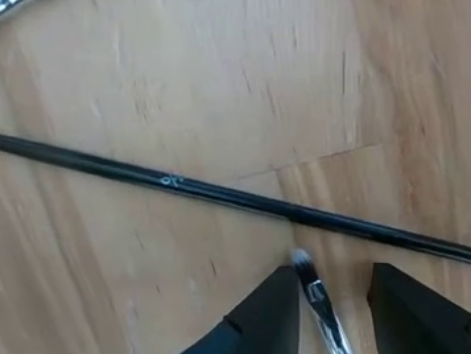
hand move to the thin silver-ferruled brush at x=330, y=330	3 millimeters to the left / 13 millimeters down / 4 millimeters back.
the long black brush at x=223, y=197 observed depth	103 millimeters.
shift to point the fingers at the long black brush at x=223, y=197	29 millimeters to the left / 21 millimeters up.
